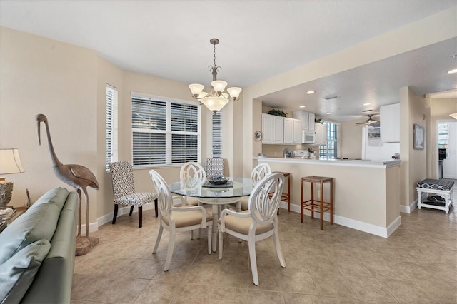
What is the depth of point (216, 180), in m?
2.738
